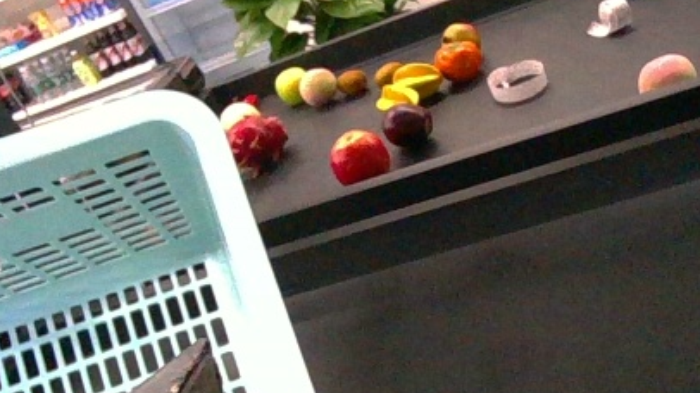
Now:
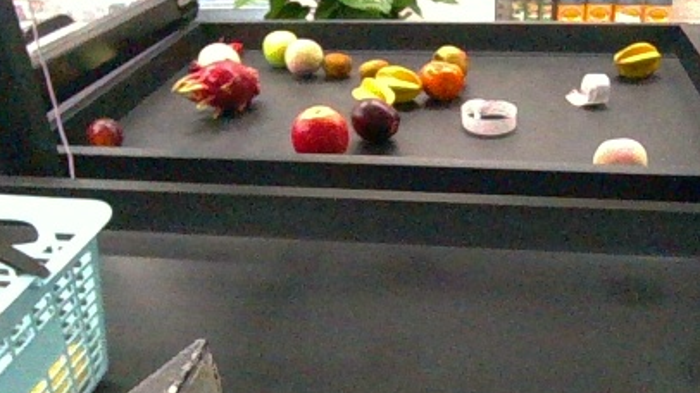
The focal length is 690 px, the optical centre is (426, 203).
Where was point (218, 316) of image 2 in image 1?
[321, 378]
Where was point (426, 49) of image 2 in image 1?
[432, 34]
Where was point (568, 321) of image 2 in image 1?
[673, 267]
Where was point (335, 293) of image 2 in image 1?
[428, 316]
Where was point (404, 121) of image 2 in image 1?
[435, 116]
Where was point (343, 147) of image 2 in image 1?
[387, 164]
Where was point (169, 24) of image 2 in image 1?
hidden
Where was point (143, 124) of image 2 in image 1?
hidden
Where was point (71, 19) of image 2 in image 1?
hidden
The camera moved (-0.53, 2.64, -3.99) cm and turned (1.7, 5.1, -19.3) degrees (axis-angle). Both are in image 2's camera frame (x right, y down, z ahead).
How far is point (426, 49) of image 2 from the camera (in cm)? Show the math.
In image 1: (432, 34)
Lens distortion: small
Corrected for the turn = (432, 34) rotated by (-1.7, -5.1, 19.3) degrees = (424, 56)
Parallax in y = 56 - 49 = 7 px, too small to triangulate
Depth by eye ≈ 160.5 cm
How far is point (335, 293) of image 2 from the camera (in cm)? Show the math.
In image 1: (428, 316)
Lens distortion: small
Corrected for the turn = (428, 316) rotated by (-1.7, -5.1, 19.3) degrees = (326, 321)
Parallax in y = 321 - 293 = 28 px
Pixels from centre = 321 - 203 = 118 px
Depth = (focal length * move down - pixels from centre * move ahead) / parallax = (690 * 2.64 - 118 * (-3.99)) / 28 = (1821.6 - (-470.82)) / 28 = 2292.42 / 28 = 81.9 cm
